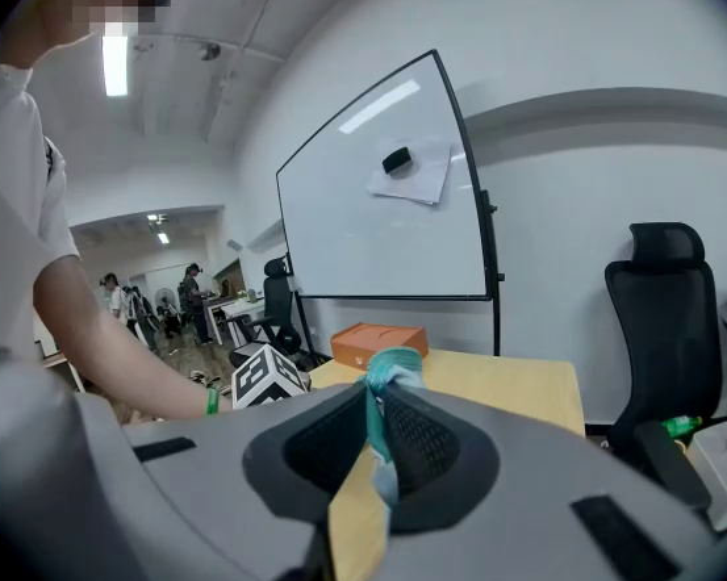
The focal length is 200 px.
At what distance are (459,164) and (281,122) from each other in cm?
164.8

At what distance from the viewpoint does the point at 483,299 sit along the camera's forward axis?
0.547 metres

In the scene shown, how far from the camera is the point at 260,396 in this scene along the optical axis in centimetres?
17.5

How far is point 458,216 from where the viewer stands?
1.757 ft

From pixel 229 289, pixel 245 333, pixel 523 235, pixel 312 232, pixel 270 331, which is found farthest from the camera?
pixel 229 289

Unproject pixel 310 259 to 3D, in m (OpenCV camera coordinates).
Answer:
(-0.304, -0.176, 1.118)

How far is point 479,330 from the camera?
2.729 ft

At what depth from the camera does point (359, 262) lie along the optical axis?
862 mm

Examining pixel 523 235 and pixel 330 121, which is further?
pixel 330 121

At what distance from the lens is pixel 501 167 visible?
0.602 m

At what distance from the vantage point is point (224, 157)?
2165mm

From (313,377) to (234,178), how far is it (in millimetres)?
3042

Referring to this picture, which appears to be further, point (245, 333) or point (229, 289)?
point (229, 289)

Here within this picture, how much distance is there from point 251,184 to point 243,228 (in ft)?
2.132

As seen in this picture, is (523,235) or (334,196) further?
(334,196)

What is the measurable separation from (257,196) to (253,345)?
151.3 centimetres

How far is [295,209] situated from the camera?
111.1 centimetres

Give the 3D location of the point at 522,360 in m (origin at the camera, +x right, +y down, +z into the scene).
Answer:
(0.355, 0.162, 0.354)

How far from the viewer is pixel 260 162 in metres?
1.683

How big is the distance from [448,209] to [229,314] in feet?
6.271

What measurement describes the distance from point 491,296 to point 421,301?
49.1cm

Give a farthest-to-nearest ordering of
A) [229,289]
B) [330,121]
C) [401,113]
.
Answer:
[229,289] → [330,121] → [401,113]

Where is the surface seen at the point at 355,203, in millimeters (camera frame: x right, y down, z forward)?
(-37, -367, 790)
